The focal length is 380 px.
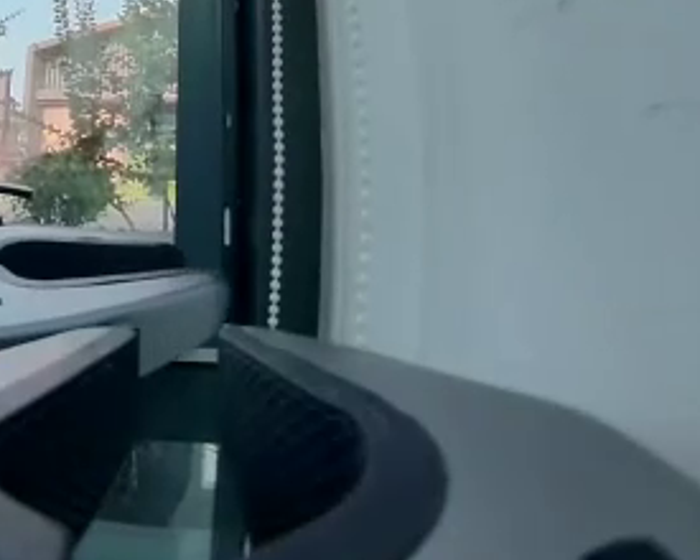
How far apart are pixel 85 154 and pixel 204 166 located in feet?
0.90

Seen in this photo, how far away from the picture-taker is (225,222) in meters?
0.23

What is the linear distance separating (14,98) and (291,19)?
1.271 ft

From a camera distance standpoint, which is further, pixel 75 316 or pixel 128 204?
pixel 128 204

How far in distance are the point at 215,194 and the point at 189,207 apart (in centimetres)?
1.8

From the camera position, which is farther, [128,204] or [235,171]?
[128,204]

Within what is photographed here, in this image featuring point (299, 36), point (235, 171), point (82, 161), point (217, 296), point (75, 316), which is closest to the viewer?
point (75, 316)

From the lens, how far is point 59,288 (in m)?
0.10

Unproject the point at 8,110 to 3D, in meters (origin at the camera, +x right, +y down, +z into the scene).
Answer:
(-0.397, -0.180, 0.303)

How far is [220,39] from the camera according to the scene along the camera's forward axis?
198 mm

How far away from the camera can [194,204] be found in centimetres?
21.9

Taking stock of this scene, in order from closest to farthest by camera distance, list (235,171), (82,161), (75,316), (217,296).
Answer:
(75,316) < (217,296) < (235,171) < (82,161)

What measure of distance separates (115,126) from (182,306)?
35.2cm

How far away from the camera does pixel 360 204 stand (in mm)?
180

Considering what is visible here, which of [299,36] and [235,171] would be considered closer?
[299,36]

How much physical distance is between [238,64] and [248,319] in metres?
0.16

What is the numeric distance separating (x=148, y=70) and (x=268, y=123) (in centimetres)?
27.4

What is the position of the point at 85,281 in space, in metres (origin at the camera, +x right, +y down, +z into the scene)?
(-0.088, 0.006, 0.115)

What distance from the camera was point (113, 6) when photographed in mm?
296

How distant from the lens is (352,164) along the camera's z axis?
180 millimetres

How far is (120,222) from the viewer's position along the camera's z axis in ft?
1.35

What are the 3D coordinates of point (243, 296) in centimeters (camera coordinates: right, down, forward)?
(-6.3, 1.2, 23.8)

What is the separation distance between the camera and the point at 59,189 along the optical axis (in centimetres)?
37.0
